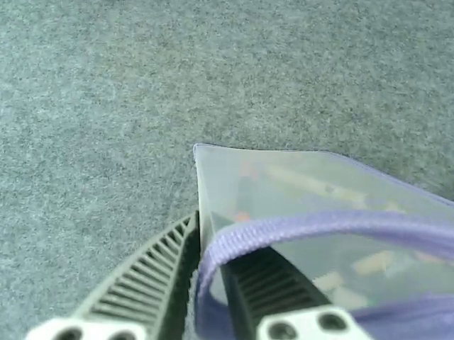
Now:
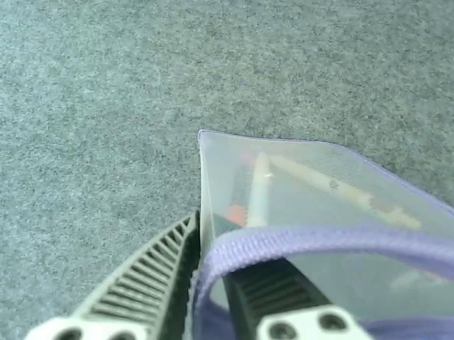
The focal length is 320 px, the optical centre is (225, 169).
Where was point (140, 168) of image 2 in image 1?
[102, 182]
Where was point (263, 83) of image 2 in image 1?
[217, 89]
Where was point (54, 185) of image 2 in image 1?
[14, 208]
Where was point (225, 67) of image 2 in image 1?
[179, 76]
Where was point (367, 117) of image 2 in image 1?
[319, 112]
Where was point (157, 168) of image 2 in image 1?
[118, 181]
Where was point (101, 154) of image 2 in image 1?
[60, 173]
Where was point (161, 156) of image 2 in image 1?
[121, 169]
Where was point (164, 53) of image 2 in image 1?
[118, 67]
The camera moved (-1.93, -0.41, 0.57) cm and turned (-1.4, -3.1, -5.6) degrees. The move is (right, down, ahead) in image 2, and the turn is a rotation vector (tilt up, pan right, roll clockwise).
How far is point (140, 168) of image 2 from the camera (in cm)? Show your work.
Same point in image 1: (102, 182)
Lens distortion: small
Without the rotation = (102, 182) rotated by (1.4, 3.1, 5.6) degrees = (121, 163)
Parallax in x = 121 - 140 = -19 px
Pixels from centre = 121 - 225 = -104 px
Depth = (focal length * move right - pixels from centre * move ahead) / parallax = (320 * (-1.93) - (-104) * 0.57) / (-19) = (-617.6 - (-59.28)) / (-19) = -558.32 / (-19) = 29.4 cm
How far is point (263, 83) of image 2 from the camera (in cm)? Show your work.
Same point in image 1: (217, 89)
Lens distortion: small
Without the rotation = (217, 89) rotated by (1.4, 3.1, 5.6) degrees = (243, 81)
Parallax in x = 243 - 263 = -20 px
Pixels from centre = 243 - 225 = 18 px
Depth = (focal length * move right - pixels from centre * move ahead) / parallax = (320 * (-1.93) - 18 * 0.57) / (-20) = (-617.6 - 10.26) / (-20) = -627.86 / (-20) = 31.4 cm
